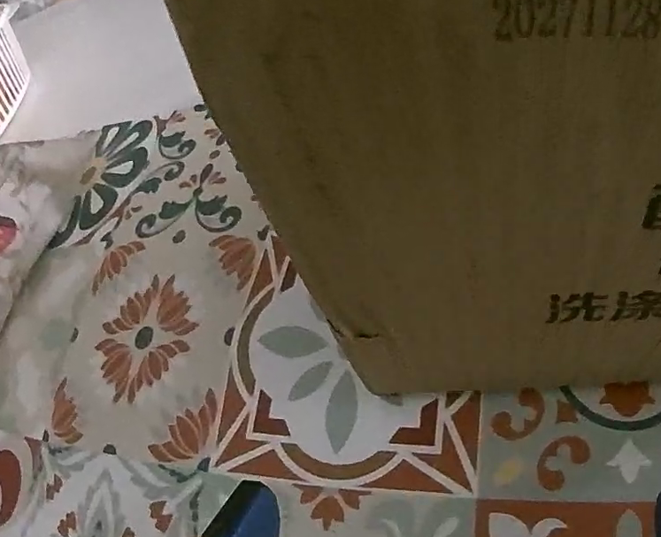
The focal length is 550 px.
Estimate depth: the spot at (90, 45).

The camera is separated from the spot at (90, 45) by 42.9 cm.

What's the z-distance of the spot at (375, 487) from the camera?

The camera depth at the spot at (375, 487) is 15.8 cm.

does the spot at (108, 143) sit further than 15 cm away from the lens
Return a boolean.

true

